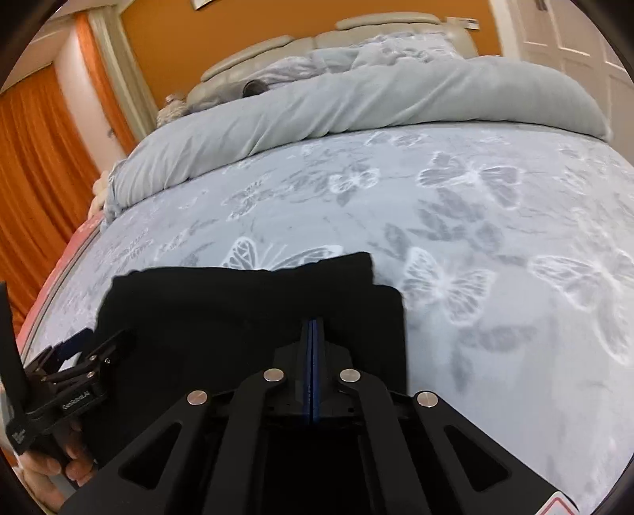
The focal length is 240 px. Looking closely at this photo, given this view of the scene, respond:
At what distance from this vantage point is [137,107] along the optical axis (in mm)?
1210

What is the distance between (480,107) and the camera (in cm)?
33.2

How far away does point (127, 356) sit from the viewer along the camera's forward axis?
144mm

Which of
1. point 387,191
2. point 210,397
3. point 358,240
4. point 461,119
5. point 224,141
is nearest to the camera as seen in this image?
point 210,397

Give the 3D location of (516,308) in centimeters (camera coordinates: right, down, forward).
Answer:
(13.0, 2.7, 12.1)

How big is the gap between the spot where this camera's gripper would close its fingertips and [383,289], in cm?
4.4

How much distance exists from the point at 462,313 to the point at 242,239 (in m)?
0.230

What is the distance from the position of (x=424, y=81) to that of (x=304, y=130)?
282 millimetres

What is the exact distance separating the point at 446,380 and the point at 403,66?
1.895 ft

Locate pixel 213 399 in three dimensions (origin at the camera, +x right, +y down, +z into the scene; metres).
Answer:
(-0.034, 0.043, 0.066)

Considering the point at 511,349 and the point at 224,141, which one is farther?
the point at 224,141

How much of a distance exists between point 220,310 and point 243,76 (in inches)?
58.84

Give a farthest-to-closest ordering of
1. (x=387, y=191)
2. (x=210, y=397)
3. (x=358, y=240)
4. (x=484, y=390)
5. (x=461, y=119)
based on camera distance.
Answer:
(x=461, y=119) > (x=387, y=191) > (x=358, y=240) > (x=484, y=390) > (x=210, y=397)

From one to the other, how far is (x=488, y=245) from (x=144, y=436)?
23.0 cm

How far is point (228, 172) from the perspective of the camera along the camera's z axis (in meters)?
0.508

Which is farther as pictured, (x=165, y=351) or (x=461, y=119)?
(x=461, y=119)

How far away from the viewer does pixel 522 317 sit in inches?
4.50

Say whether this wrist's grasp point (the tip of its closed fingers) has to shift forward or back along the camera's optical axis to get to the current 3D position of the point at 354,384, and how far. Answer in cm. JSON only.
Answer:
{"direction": "back", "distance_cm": 5.5}

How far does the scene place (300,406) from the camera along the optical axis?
68 millimetres

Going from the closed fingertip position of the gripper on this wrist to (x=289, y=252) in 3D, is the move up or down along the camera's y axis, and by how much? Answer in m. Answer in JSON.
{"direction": "up", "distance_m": 0.049}

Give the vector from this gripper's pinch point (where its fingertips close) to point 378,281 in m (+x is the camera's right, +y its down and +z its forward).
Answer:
(0.042, -0.026, 0.045)

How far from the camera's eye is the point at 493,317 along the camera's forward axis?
0.407 ft

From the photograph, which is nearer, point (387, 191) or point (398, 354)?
point (398, 354)

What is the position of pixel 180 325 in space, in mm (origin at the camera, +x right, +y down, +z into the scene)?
(-101, 43, 156)

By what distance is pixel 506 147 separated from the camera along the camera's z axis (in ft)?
0.880

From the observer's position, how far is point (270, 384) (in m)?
0.073

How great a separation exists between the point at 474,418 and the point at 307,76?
3.480 ft
